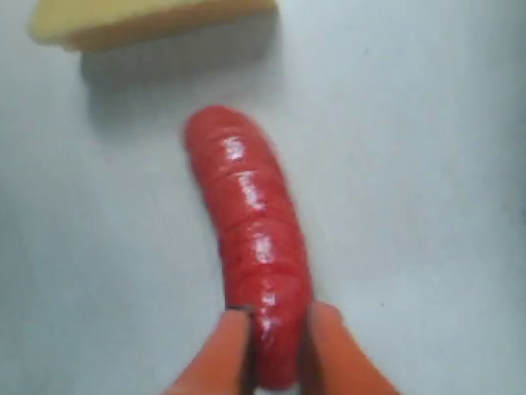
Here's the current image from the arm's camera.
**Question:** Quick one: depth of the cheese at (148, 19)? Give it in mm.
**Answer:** About 140mm.

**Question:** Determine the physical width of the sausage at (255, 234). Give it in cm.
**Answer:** About 2.7cm.

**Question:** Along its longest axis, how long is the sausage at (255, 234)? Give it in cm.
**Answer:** About 9.4cm.

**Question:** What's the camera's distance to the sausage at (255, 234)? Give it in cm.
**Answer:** About 14.3cm.

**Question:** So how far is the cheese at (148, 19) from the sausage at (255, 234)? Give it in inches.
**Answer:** About 2.7in.

